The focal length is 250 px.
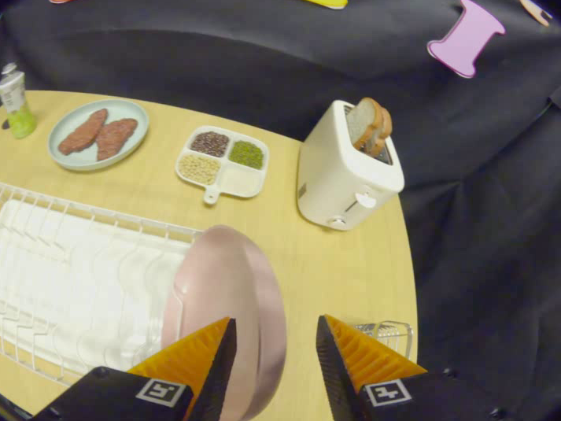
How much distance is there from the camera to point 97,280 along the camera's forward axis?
0.893 ft

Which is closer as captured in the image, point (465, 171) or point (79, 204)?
point (79, 204)

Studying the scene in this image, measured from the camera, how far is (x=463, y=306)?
1.993 feet

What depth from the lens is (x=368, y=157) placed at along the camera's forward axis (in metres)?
0.38

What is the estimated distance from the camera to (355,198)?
15.52 inches

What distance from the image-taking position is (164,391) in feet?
0.19

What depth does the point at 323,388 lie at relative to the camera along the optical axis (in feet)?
1.00

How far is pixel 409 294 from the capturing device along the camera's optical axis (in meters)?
0.46

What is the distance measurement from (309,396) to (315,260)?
0.28 m

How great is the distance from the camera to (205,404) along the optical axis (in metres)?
0.06

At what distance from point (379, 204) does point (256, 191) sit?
217 millimetres

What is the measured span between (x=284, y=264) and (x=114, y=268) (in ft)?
0.88

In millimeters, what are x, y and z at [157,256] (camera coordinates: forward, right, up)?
(328, -176, -74)

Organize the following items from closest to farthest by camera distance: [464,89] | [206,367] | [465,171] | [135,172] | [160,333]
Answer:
1. [206,367]
2. [160,333]
3. [135,172]
4. [464,89]
5. [465,171]

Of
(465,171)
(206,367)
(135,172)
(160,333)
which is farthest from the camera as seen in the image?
(465,171)

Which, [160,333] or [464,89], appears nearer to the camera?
[160,333]

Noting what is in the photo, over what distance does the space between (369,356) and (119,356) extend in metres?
0.31

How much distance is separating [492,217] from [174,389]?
92.1 cm

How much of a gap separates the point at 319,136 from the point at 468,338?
81.8 centimetres

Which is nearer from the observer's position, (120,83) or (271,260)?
(271,260)

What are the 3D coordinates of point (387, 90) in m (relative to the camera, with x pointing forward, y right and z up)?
(0.531, 0.269, 0.353)

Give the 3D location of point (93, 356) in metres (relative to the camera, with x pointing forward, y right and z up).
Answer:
(0.202, -0.246, -0.214)

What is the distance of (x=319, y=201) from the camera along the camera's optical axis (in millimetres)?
423
